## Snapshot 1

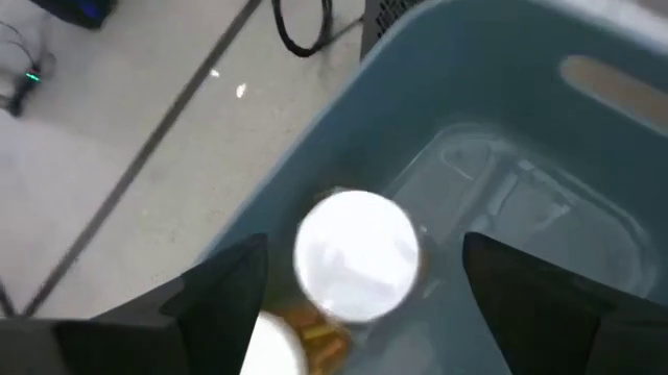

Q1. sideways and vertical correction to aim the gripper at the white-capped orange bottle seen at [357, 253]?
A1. Left by 0.3 centimeters, down by 0.3 centimeters

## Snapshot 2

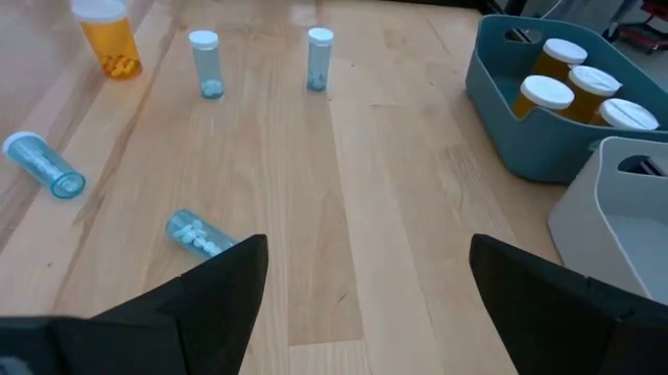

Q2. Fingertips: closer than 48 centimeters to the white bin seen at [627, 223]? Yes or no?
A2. Yes

